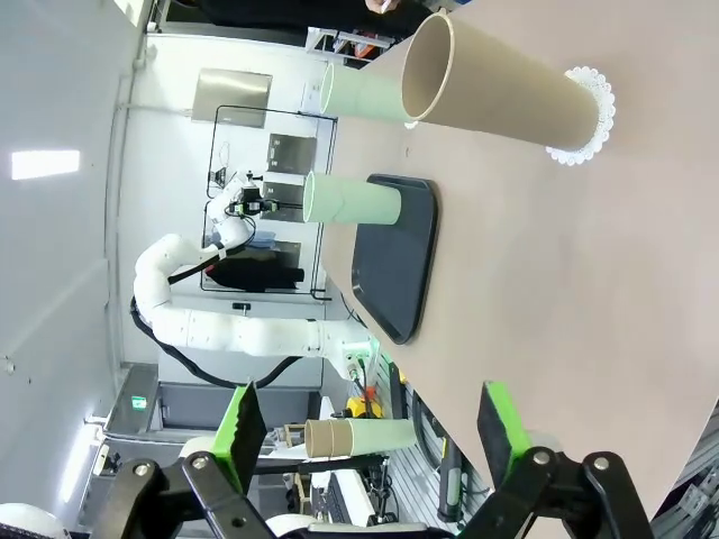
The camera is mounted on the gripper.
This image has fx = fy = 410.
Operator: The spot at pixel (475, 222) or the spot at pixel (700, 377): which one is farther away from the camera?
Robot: the spot at pixel (475, 222)
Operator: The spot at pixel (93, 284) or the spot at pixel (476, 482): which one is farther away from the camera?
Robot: the spot at pixel (93, 284)
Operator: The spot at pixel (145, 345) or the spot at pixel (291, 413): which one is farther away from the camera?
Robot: the spot at pixel (291, 413)
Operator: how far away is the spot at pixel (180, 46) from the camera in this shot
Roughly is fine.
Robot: 13 ft
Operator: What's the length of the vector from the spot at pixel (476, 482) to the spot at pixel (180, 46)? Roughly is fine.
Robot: 16 ft
